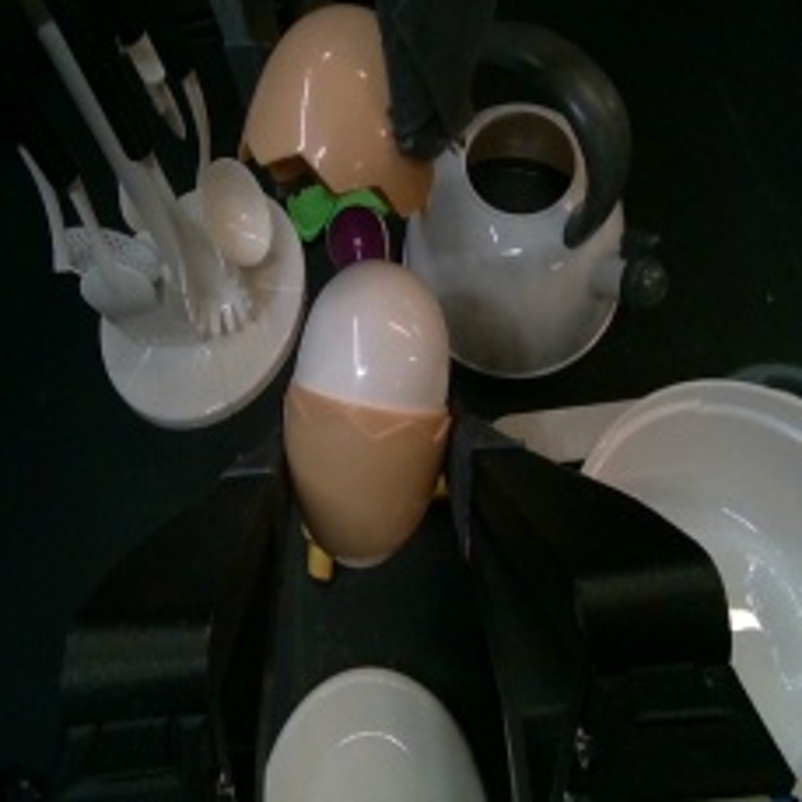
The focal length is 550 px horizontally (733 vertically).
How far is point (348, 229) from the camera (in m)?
0.328
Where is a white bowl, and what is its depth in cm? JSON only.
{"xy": [376, 733], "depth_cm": 24.5}
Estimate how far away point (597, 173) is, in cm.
23.8
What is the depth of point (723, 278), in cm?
30.9
